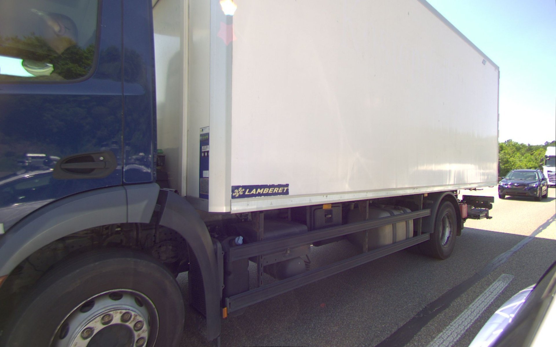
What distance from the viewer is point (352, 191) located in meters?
2.96

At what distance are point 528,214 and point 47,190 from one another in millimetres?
13364

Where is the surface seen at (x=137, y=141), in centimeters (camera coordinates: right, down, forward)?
(-88, -18, 185)

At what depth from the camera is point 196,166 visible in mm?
2558

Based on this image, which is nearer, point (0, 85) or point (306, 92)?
point (0, 85)

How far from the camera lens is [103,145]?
1725 mm

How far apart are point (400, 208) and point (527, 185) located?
15.3m

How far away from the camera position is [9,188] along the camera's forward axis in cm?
145

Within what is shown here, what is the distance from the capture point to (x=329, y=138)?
9.52 feet

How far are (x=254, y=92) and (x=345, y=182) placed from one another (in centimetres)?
139

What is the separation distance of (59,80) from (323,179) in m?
2.17

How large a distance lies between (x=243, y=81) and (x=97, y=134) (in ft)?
3.47

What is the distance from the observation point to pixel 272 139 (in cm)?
242

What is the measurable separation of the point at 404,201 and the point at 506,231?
4306 millimetres

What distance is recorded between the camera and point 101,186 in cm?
171

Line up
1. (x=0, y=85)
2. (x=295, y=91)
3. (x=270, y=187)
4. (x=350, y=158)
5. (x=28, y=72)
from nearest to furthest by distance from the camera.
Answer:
(x=0, y=85), (x=28, y=72), (x=270, y=187), (x=295, y=91), (x=350, y=158)

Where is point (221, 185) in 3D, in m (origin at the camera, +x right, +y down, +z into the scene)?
(-0.41, 0.12, 2.21)

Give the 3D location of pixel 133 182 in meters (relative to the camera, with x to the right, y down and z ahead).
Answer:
(-0.90, 0.08, 1.85)

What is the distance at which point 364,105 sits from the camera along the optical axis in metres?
3.26

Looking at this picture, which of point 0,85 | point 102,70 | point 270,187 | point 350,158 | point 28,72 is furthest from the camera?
point 350,158

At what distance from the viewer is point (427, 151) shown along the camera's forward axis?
4.29 m

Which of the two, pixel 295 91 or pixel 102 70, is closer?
pixel 102 70

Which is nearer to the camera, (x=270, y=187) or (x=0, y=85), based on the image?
(x=0, y=85)
